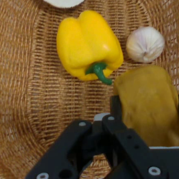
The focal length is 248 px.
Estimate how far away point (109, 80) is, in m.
0.298
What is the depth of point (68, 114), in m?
0.322
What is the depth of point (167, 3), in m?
0.355
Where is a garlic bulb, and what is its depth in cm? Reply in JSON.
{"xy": [145, 44], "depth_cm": 31.0}
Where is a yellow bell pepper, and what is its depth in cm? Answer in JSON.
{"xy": [87, 49], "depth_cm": 28.0}
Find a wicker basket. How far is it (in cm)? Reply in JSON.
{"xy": [12, 105], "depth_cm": 31.6}
